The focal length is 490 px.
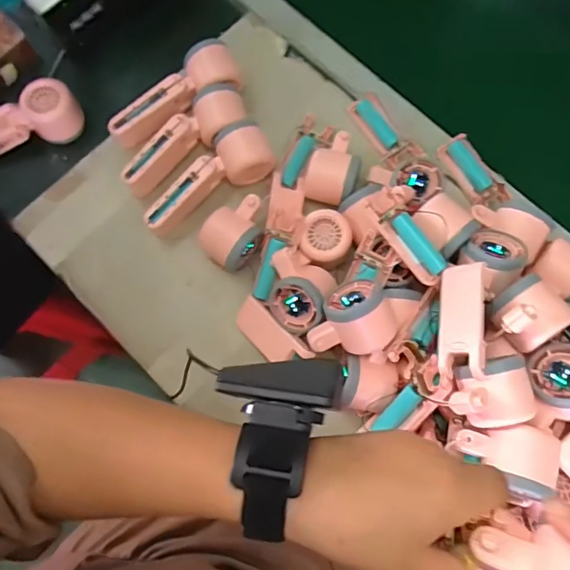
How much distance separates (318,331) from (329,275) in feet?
0.239

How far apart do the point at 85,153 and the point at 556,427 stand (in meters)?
0.603

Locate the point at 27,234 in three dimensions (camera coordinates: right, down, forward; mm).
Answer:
(-299, -59, 570)

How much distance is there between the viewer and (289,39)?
1.981 ft

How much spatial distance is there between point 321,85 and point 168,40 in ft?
0.745

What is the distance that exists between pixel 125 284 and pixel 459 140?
41.8cm

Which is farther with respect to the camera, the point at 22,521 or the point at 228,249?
the point at 228,249

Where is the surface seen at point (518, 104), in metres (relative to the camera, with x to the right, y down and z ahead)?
(0.300, -0.232, 0.631)

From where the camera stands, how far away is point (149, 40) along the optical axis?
63.9 cm

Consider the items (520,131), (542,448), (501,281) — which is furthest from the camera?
(520,131)

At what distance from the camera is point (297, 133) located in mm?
580

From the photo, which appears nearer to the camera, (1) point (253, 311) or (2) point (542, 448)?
(2) point (542, 448)

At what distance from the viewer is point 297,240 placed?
513 mm

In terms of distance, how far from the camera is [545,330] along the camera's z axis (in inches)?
16.84

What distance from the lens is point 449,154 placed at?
56.7 centimetres

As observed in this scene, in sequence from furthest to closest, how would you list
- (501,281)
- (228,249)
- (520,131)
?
(520,131) → (228,249) → (501,281)

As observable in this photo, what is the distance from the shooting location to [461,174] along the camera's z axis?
0.568 m

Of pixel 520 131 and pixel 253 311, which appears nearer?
pixel 253 311

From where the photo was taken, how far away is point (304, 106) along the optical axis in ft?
1.950

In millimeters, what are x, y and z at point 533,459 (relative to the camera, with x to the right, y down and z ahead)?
(204, 143, 402)

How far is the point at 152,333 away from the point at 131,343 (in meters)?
0.025

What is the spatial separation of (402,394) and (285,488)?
0.249 metres

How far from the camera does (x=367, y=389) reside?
48.0 centimetres
